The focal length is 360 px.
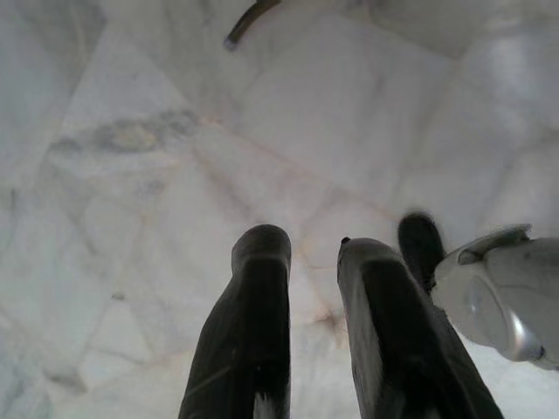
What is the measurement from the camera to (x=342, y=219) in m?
0.64

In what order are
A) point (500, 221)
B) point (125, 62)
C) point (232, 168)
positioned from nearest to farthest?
point (500, 221)
point (232, 168)
point (125, 62)

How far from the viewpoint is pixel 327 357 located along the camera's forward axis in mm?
636

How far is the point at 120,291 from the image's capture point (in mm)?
748

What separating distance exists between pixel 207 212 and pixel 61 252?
0.38 m

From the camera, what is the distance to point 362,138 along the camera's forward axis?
0.63 m

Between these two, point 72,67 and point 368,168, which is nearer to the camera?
point 368,168

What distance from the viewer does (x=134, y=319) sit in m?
0.74

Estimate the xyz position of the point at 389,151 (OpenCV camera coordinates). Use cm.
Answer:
(18.7, -10.4, 61.9)

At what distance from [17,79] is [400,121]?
905mm

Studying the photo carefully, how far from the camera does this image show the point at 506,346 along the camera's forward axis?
9.44 inches

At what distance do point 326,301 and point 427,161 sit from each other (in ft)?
0.99

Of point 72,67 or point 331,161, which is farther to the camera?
point 72,67

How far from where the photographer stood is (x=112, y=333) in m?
0.75

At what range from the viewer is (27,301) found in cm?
82.1

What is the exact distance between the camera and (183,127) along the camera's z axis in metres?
0.71

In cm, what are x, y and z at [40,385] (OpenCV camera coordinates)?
(-55.4, 39.8, 80.4)

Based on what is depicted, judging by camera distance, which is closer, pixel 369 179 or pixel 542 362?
pixel 542 362

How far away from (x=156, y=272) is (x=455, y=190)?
0.59m

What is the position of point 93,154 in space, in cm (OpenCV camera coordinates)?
(-42.4, -12.7, 78.7)

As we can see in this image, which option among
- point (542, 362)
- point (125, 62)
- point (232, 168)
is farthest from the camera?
point (125, 62)

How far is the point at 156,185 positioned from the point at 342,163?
0.38 m

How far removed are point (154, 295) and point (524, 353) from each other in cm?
65.6
